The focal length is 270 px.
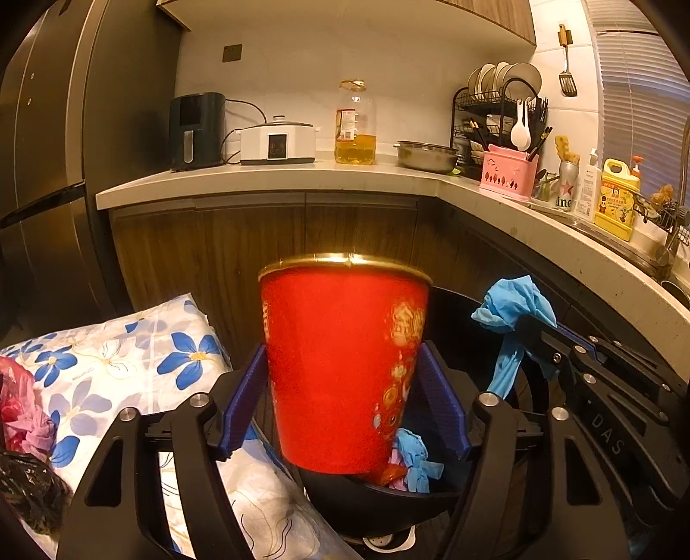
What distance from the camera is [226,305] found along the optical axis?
72.6 centimetres

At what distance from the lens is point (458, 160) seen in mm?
1032

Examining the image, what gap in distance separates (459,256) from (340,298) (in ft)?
1.874

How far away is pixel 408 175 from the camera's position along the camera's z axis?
1.974ft

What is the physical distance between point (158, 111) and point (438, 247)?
3.829ft

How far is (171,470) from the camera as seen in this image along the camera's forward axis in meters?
0.139

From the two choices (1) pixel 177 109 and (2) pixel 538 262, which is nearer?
(2) pixel 538 262

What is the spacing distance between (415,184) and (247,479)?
0.654m

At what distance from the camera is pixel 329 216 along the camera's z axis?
0.651 meters

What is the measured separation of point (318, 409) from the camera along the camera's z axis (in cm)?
8.9

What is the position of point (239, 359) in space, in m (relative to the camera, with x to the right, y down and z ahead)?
(-0.354, 0.268, 0.838)

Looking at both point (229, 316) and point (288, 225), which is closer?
point (288, 225)

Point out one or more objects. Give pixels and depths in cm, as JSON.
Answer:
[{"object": "red paper cup", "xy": [345, 362], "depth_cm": 8.8}, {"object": "black trash bin", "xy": [379, 500], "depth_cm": 10.0}, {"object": "floral tablecloth", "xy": [129, 366], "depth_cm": 23.1}]

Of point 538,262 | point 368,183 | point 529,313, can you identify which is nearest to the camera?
point 529,313

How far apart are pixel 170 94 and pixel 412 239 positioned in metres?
1.182

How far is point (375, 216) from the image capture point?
666 mm

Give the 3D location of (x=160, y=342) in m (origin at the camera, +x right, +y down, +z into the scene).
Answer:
(-0.239, 0.079, 0.281)

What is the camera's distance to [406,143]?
90.7cm
